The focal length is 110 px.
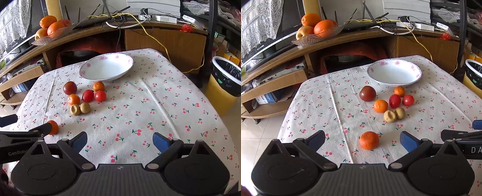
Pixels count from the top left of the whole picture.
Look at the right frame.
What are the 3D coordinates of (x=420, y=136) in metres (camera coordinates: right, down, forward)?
(0.121, 0.076, 0.202)

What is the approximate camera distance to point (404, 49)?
47.9cm

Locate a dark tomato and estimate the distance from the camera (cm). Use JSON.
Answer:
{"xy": [367, 93], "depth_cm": 28.1}

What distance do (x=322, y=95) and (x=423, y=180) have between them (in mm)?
342

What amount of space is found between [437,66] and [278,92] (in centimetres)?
90.9

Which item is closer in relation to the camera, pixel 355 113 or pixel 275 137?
pixel 355 113

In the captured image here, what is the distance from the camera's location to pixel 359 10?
0.62 metres

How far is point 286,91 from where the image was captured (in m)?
0.66

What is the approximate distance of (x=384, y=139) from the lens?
0.688 feet

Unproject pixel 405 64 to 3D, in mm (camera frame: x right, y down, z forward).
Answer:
(167, -130, 398)

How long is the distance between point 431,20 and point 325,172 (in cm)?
106.6

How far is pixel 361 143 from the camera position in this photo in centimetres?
18.8

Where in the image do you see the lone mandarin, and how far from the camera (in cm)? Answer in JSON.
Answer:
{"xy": [369, 140], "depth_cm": 18.4}

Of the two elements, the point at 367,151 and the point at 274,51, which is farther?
the point at 274,51

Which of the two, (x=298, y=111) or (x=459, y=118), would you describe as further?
(x=298, y=111)

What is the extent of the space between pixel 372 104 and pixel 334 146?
0.14 meters

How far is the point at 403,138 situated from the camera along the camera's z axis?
118 millimetres

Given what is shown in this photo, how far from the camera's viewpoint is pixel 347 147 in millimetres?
203

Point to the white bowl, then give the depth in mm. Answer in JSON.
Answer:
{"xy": [394, 73], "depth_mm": 389}

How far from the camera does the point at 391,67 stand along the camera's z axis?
16.33 inches
